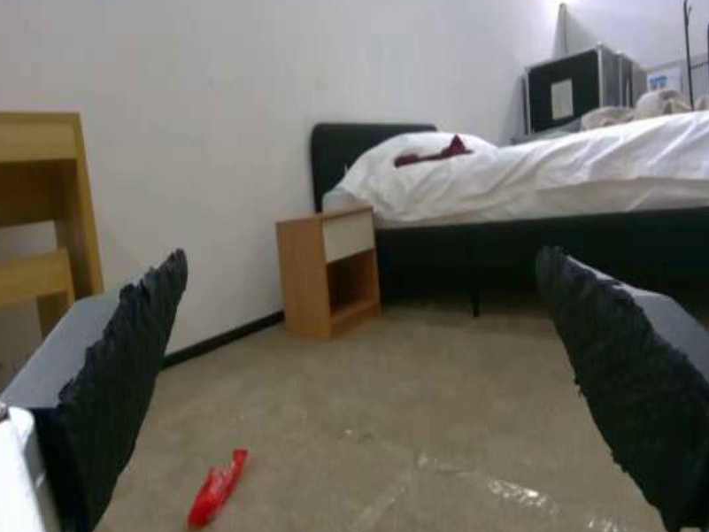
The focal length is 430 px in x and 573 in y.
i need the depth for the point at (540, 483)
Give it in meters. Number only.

0.914

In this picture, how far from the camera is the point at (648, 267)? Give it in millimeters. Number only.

1560

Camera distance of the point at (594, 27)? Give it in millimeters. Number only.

5455

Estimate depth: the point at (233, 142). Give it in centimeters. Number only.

214.7

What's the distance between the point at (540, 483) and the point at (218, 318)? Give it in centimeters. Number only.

158.4

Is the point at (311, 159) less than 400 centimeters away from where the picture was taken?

yes

